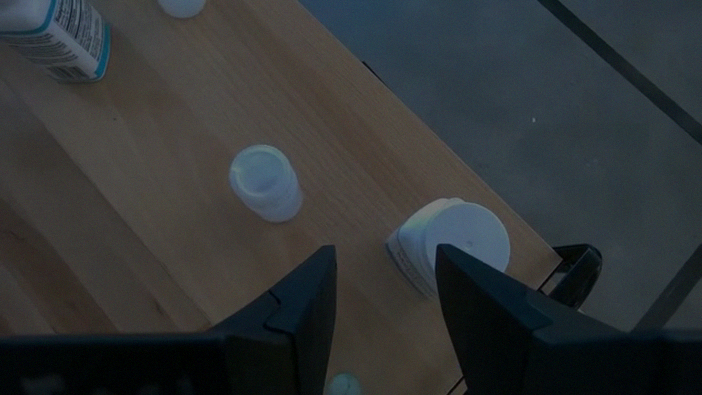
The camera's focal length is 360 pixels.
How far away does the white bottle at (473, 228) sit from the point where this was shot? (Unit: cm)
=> 15.7 centimetres
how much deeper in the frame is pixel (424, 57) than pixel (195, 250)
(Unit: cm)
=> 116.9 centimetres
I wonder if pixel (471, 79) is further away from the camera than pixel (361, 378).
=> yes
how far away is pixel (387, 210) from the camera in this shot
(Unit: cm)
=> 24.3 centimetres
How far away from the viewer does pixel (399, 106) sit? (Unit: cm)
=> 26.1 centimetres
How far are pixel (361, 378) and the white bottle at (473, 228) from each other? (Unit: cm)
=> 12.5 centimetres
